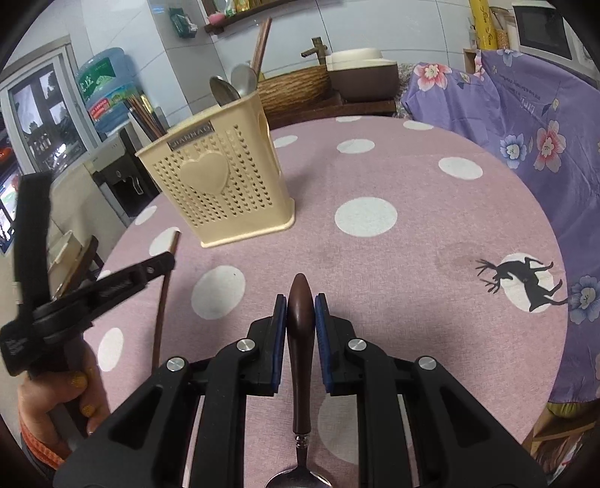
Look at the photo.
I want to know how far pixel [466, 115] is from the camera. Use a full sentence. The distance from the camera to pixel [466, 115] is 48.7 centimetres.
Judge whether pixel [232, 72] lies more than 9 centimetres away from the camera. yes
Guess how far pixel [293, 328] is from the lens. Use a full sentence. The distance from the camera to pixel [293, 328] is 10.7 centimetres.
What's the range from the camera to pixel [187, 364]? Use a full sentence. Relative to the camera, pixel [187, 364] sits at a depth of 6.2 centimetres.
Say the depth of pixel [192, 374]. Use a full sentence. From where the picture was taken, pixel [192, 374] is about 6.3 centimetres away.
